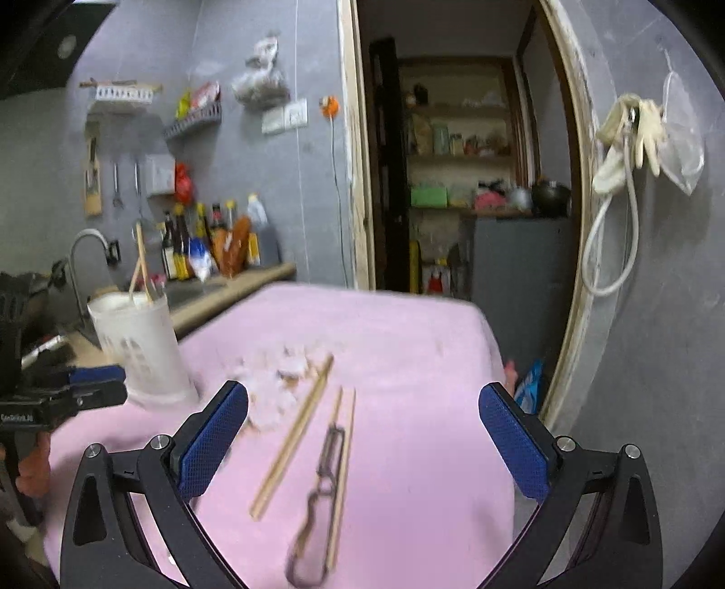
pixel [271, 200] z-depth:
86 cm
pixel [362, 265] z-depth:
85 cm
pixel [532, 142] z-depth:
134 cm
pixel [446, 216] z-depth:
189 cm
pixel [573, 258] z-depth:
69 cm
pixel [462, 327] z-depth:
42 cm
